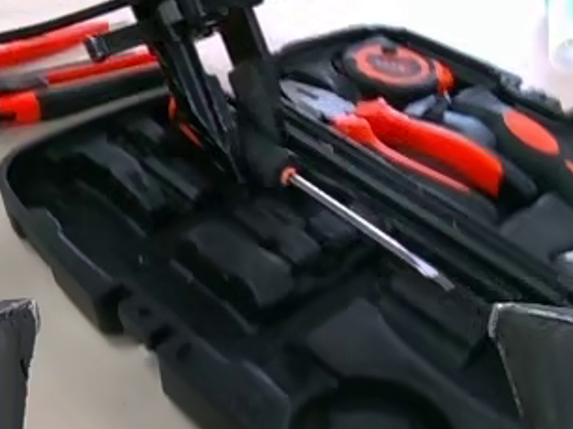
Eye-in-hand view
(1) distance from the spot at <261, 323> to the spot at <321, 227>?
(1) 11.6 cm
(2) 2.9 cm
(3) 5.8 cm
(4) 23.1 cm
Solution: (3)
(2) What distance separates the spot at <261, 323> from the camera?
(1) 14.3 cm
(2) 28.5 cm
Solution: (2)
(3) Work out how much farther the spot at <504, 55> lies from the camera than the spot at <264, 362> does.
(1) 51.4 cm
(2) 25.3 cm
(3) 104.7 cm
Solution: (2)
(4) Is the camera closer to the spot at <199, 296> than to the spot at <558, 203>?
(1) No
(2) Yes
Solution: (2)
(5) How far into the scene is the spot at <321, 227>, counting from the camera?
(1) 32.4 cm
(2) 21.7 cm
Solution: (1)
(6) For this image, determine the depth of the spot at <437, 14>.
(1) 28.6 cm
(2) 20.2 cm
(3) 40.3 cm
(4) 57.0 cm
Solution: (4)
